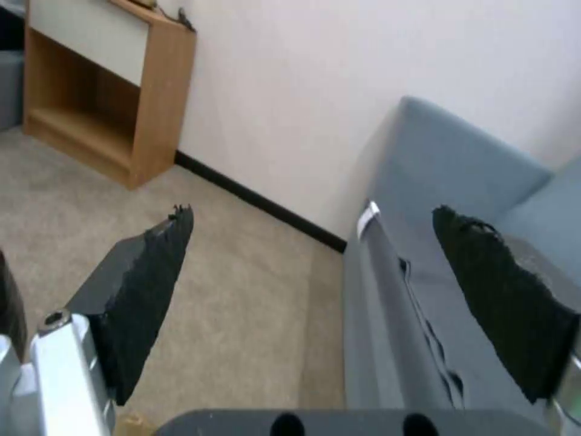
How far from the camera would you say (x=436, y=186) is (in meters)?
1.046

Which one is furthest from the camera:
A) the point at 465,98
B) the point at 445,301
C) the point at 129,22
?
the point at 465,98

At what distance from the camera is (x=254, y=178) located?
1.293 metres

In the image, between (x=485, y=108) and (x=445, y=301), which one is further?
(x=485, y=108)

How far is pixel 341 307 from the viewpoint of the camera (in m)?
1.025

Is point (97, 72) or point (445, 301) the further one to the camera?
point (97, 72)

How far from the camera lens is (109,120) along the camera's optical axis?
3.878 feet

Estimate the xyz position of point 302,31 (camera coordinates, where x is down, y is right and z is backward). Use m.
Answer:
(-0.534, 0.042, -1.116)

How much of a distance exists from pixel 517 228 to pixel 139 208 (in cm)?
120.3

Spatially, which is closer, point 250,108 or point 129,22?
point 129,22

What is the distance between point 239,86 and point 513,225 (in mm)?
1039

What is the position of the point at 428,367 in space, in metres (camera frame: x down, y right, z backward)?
(0.169, 0.207, -0.443)

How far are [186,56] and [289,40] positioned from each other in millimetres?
400

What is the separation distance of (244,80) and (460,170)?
2.789 ft

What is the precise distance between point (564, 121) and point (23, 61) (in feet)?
6.229

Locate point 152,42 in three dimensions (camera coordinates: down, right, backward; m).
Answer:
(-0.411, -0.429, -0.910)

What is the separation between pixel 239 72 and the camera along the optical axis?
1.185 metres

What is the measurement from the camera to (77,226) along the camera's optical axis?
79.8cm

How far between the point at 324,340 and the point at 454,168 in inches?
25.20

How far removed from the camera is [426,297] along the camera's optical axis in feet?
1.829

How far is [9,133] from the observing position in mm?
976

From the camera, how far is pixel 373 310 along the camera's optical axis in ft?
2.234

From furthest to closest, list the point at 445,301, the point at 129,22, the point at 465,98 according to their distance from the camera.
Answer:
the point at 465,98
the point at 129,22
the point at 445,301
